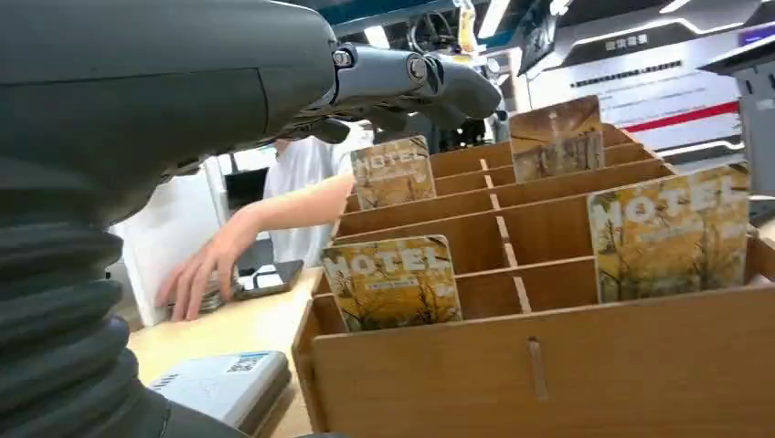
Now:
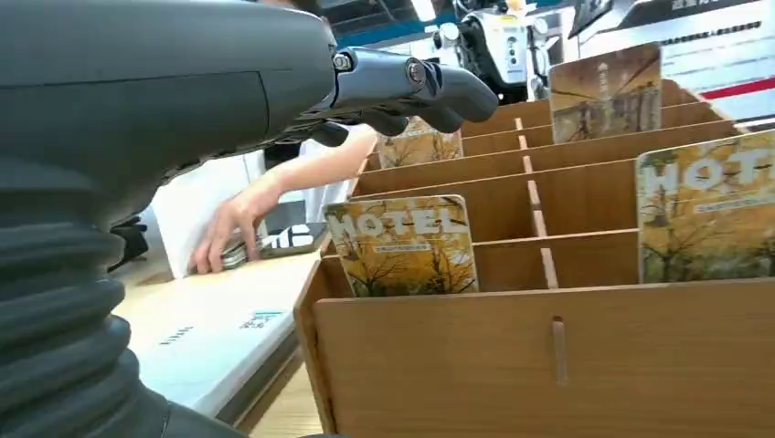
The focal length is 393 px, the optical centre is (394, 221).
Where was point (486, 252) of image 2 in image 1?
[466, 283]
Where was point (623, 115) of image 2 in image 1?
[573, 156]
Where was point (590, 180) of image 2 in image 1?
[550, 214]
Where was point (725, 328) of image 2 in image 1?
[670, 337]
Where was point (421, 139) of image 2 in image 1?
[396, 181]
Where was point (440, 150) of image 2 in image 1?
[414, 190]
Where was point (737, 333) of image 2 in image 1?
[680, 341]
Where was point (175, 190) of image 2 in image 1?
[145, 235]
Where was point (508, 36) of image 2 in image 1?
hidden
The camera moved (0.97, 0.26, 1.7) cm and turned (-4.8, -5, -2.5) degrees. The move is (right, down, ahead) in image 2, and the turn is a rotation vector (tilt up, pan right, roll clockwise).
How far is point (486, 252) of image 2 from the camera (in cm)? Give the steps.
Match in image 1: (466, 283)
Lens distortion: small
Without the rotation = (466, 283) rotated by (4.8, 5, 2.5) degrees = (499, 254)
Shift in x = 499 - 486 = 13 px
Pixels from centre = 499 - 394 = 105 px
Depth = (focal length * move right - pixels from centre * move ahead) / shift = (393 * 0.97 - 105 * 1.7) / 13 = (381.21 - 178.5) / 13 = 202.71 / 13 = 15.6 cm
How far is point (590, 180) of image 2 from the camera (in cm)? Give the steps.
Match in image 1: (550, 214)
Lens distortion: small
Without the rotation = (550, 214) rotated by (4.8, 5, 2.5) degrees = (593, 188)
Shift in y = 188 - 180 = 8 px, too small to triangulate
Estimated depth: about 19.0 cm
